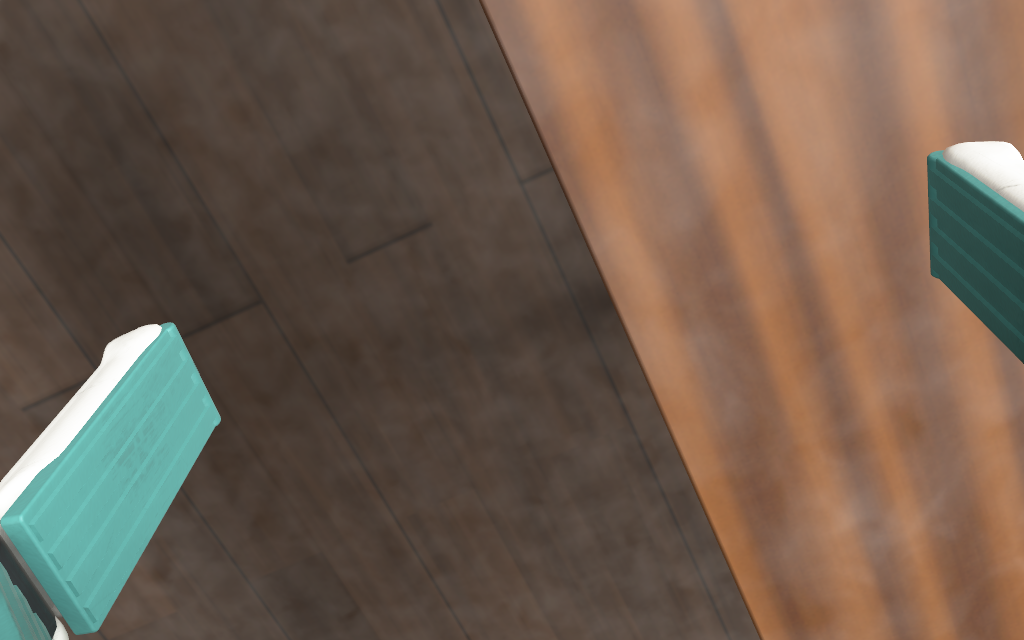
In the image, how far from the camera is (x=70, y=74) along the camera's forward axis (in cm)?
100.7

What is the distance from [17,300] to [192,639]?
1.843ft

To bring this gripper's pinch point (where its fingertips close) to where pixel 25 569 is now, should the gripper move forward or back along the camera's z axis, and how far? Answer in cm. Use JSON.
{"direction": "back", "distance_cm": 3.7}

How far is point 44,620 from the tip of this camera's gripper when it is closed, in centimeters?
9.9

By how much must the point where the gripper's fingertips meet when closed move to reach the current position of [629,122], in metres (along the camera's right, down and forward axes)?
(0.035, -0.064, 0.135)

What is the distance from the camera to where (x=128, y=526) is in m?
0.149

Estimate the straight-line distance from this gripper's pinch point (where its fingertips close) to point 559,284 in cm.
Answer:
96.1

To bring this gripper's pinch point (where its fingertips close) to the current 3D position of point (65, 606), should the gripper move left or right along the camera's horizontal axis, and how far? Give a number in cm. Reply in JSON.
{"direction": "left", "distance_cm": 7.3}

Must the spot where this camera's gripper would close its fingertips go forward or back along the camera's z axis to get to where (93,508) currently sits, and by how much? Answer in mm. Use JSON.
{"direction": "back", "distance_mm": 32}

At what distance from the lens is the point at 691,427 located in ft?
1.165

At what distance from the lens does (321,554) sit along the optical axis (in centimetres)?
127.2

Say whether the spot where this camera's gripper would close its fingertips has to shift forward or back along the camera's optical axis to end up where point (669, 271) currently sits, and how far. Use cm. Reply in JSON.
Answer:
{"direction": "forward", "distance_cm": 15.7}

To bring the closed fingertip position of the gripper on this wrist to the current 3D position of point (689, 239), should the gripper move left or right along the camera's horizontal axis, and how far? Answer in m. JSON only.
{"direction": "right", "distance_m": 0.059}

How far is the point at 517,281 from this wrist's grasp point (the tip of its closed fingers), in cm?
95.5

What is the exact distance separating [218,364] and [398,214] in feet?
1.027

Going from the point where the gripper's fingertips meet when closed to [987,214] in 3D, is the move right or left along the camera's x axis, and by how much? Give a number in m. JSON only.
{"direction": "right", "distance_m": 0.067}

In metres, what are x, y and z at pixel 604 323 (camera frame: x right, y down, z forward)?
(0.120, 0.005, 1.154)

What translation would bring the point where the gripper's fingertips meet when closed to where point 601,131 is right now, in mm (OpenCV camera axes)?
(25, -61, 136)

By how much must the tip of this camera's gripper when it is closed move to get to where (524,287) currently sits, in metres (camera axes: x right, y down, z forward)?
(0.010, -0.037, 0.958)

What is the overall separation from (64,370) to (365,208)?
45.2 centimetres
